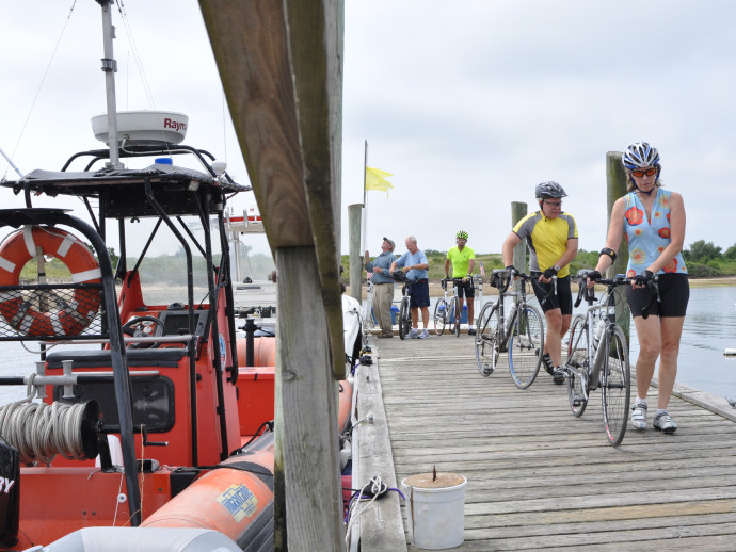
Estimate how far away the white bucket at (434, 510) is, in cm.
285.7
